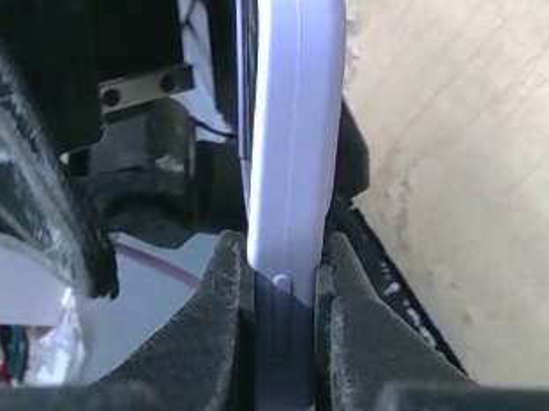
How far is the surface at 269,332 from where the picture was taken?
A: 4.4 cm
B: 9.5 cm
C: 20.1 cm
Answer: B
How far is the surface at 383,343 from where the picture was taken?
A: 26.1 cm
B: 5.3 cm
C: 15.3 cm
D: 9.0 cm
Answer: D
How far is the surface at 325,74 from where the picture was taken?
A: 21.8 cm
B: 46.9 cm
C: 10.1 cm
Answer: C
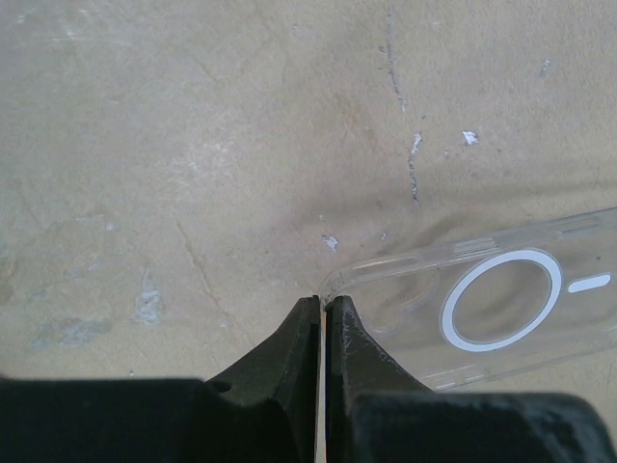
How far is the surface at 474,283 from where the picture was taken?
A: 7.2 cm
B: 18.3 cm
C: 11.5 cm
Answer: B
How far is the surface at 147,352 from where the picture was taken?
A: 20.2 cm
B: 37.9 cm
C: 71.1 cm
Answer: A
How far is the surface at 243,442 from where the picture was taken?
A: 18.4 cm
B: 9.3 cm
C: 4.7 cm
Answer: C
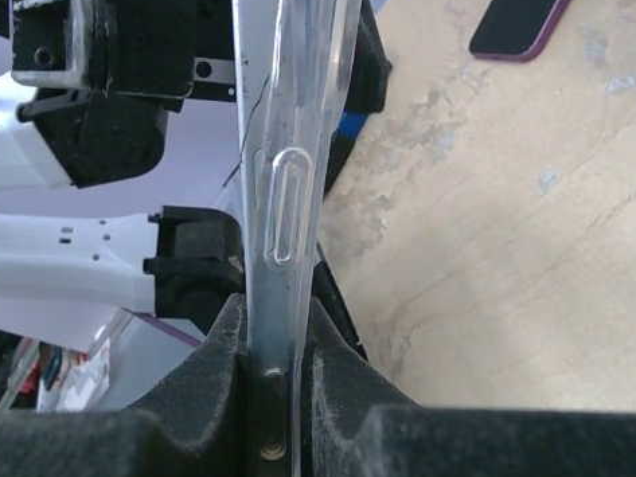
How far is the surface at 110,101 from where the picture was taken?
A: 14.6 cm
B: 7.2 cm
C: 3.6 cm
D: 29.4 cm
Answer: D
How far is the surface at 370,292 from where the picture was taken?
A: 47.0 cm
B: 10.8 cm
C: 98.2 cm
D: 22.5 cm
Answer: A
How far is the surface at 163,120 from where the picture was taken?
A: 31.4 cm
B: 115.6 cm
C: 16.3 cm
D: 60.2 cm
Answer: A
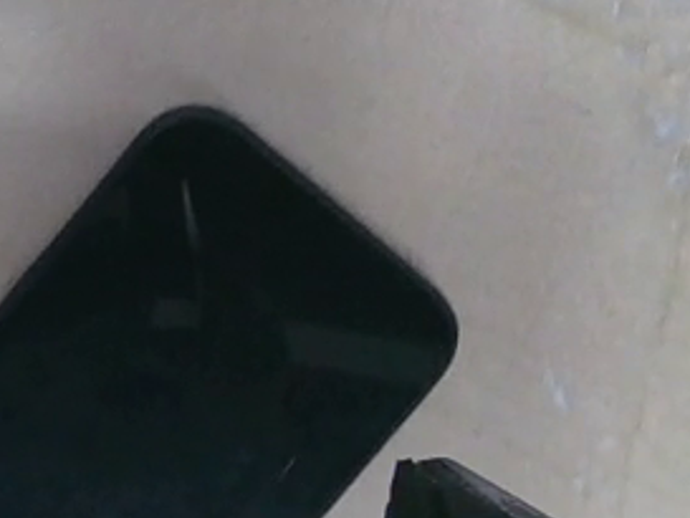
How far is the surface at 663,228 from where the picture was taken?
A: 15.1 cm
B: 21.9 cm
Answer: B
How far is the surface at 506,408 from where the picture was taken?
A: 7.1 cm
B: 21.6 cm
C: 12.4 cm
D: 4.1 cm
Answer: B
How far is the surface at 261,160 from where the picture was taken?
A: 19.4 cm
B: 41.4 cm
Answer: A
